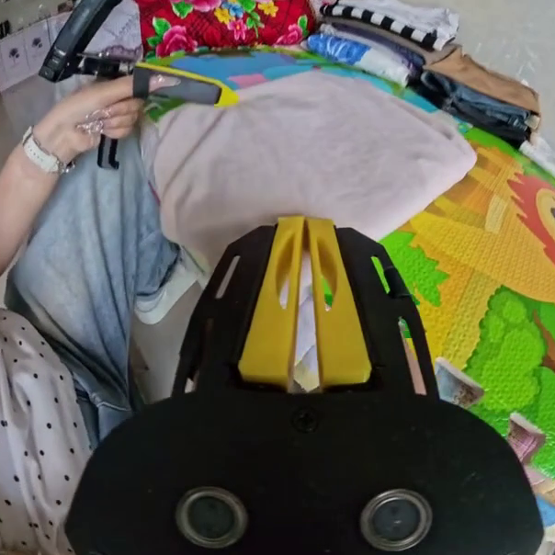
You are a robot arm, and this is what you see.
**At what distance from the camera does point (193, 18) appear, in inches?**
20.5 in

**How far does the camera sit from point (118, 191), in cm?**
40.2 cm

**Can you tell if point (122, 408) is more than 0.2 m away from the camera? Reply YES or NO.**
YES

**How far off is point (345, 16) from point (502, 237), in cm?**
87.3 cm

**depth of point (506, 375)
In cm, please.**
16.9 cm

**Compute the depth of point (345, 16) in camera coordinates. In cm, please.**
55.1 cm

